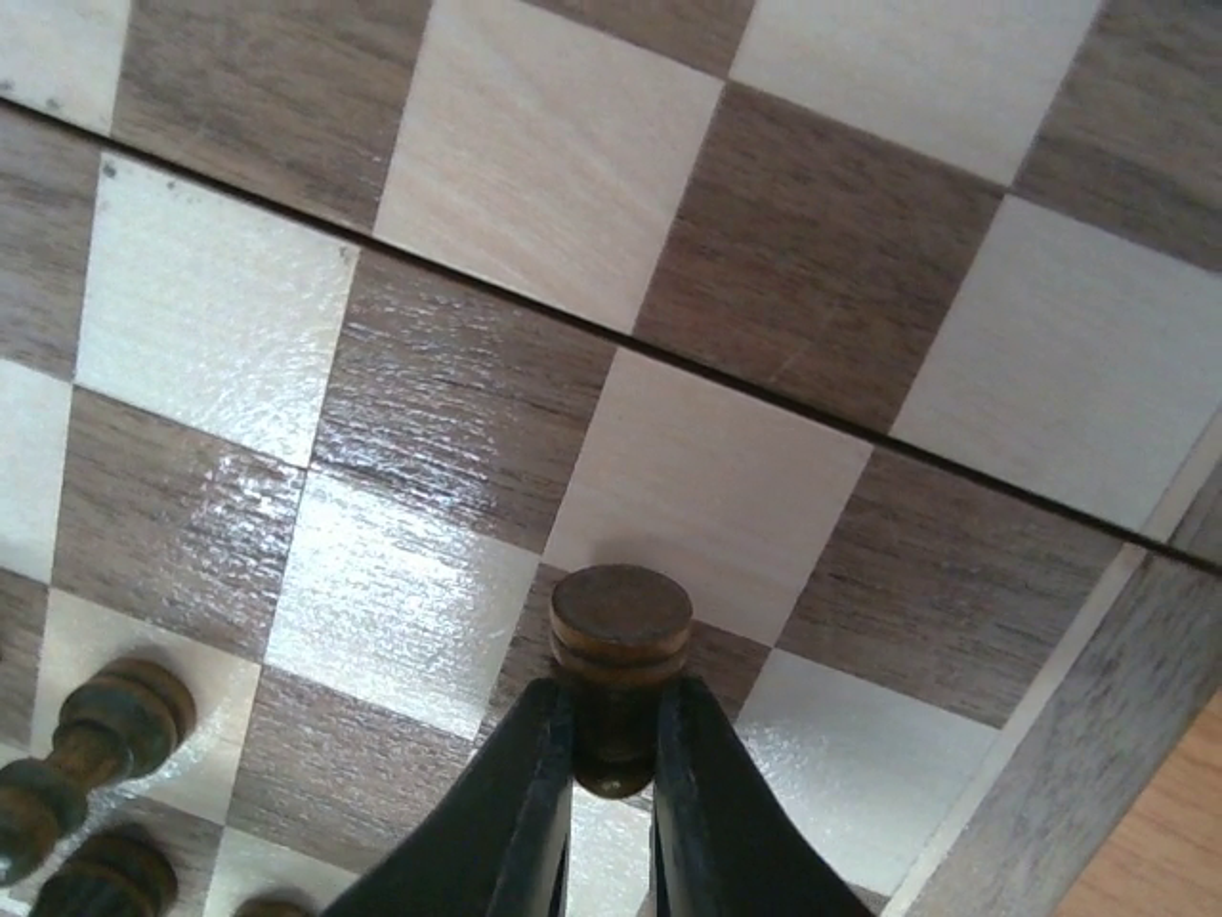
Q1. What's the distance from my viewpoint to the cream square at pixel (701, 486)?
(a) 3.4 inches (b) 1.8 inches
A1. (a)

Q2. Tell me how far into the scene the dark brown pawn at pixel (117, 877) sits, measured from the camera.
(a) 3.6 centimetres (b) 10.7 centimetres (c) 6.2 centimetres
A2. (b)

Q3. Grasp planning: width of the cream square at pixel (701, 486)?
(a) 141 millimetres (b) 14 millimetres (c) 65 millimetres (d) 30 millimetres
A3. (d)

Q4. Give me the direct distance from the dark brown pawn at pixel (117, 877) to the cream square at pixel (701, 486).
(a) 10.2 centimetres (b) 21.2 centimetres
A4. (a)

